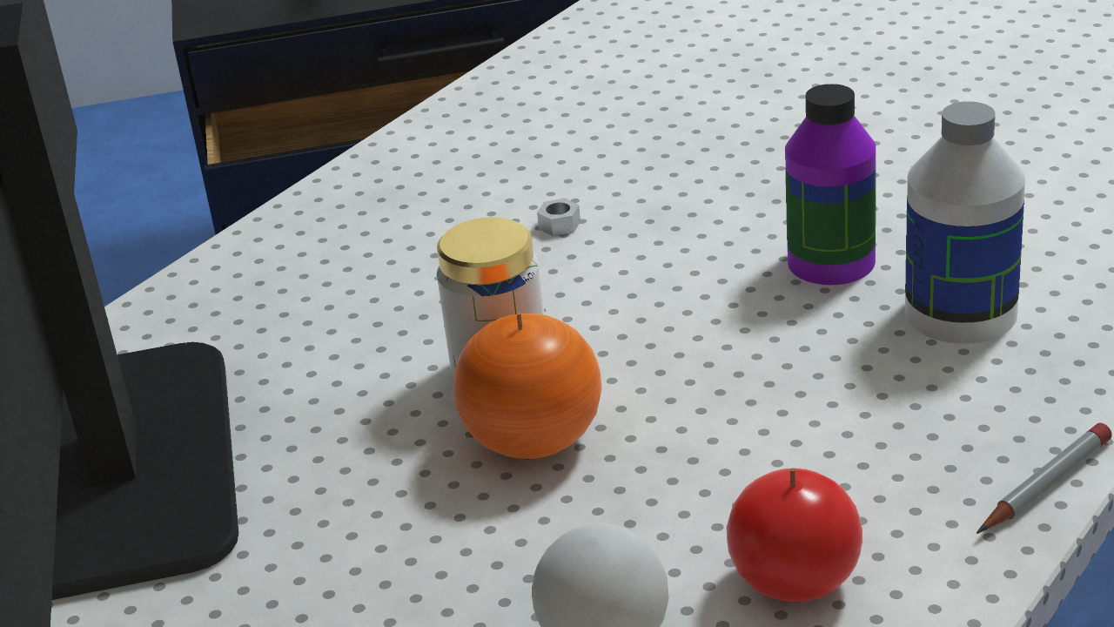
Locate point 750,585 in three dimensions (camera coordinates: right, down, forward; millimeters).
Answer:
(97, 136, 908)

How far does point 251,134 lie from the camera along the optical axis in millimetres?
2505

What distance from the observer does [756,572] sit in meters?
0.890

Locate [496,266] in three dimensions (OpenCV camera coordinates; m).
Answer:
(-0.035, -0.027, 1.037)

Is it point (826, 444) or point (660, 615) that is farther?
point (826, 444)

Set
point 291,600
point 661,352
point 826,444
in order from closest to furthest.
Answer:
point 291,600 → point 826,444 → point 661,352

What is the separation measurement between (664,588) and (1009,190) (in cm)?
33.8

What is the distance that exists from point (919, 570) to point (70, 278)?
468 mm

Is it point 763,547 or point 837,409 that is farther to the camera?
point 837,409

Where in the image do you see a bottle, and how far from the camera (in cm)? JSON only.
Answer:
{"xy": [830, 191], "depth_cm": 112.1}

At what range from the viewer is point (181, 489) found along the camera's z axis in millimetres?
1022

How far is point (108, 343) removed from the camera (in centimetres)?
102.3

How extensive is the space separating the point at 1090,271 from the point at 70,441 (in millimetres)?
636

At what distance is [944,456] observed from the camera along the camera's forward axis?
1.002m

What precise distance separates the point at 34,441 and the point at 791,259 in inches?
19.88

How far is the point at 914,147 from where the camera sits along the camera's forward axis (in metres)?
1.300

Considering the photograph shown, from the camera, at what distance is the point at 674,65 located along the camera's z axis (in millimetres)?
1449

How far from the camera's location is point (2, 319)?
2.824 feet
